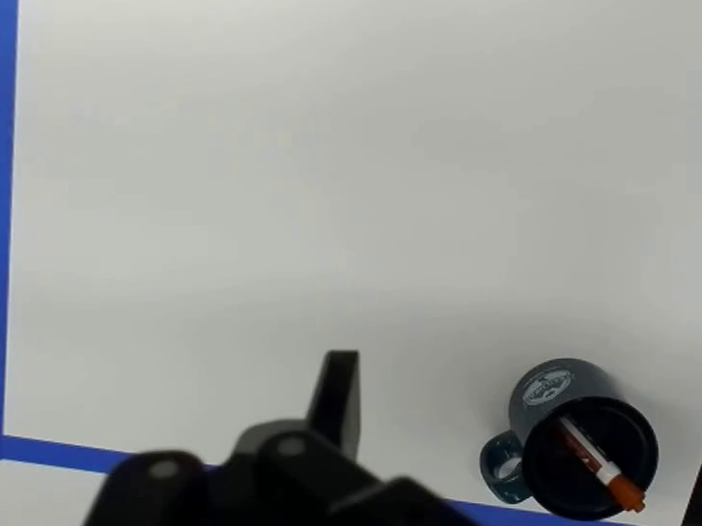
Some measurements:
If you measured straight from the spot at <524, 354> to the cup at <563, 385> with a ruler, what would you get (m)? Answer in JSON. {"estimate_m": 0.058}
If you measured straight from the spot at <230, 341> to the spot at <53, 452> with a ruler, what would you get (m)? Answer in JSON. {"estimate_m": 0.188}
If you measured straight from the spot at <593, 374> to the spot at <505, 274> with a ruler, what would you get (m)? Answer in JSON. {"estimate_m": 0.107}
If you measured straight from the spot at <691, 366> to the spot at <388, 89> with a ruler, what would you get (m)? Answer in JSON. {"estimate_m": 0.345}
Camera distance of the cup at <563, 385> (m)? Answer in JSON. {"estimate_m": 0.532}
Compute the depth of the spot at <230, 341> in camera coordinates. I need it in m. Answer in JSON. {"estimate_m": 0.594}
